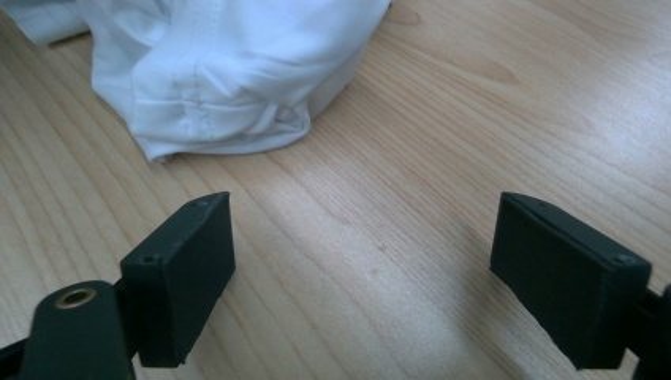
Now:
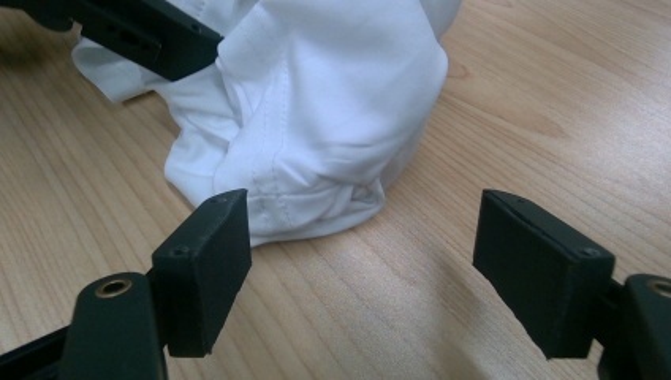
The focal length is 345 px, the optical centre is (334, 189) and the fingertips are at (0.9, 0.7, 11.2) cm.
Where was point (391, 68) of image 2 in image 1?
out of view
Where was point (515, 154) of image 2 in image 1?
[462, 98]
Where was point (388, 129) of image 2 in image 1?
[320, 50]
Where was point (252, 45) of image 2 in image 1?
out of view
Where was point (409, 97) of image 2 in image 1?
[346, 22]
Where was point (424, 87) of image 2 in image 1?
[364, 16]
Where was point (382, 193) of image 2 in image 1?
[307, 118]
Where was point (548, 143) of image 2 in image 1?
[497, 88]
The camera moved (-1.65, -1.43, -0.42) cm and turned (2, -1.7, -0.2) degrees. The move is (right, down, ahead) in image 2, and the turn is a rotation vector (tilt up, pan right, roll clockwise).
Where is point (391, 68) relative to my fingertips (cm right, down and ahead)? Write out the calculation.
Match in image 1: out of view, so can't triangulate
Depth ≈ 8.6 cm
Right of the camera = (x - centre x) * depth / focal length = (391 - 334) * 8.6 / 345 = 1.4 cm
Down from the camera = (y - centre y) * depth / focal length = (68 - 189) * 8.6 / 345 = -3.0 cm
From the fingertips = (right, down, depth) - fingertips = (1.4, -3.0, 8.6) - (0.9, 0.7, 11.2) = (0.5, -3.7, -2.6) cm
Between the fingers? no
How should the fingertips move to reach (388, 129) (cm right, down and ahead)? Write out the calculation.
Match in image 1: (320, 50)
Lens distortion: small
With the camera's turn undone = (320, 50) rotated by (-2, 1.7, 0.2) degrees = (331, 64)
Parallax in y = 64 - 129 = -65 px
Pixels from centre = 64 - 189 = -125 px
Depth = (focal length * move down - pixels from centre * move ahead) / parallax = (345 * (-1.43) - (-125) * (-0.42)) / (-65) = (-493.35 - 52.5) / (-65) = -545.85 / (-65) = 8.4 cm
Right of the camera = (x - centre x) * depth / focal length = (388 - 334) * 8.4 / 345 = 1.3 cm
Down from the camera = (y - centre y) * depth / focal length = (129 - 189) * 8.4 / 345 = -1.5 cm
From the fingertips = (right, down, depth) - fingertips = (1.3, -1.5, 8.4) - (0.9, 0.7, 11.2) = (0.4, -2.2, -2.8) cm
Between the fingers? no
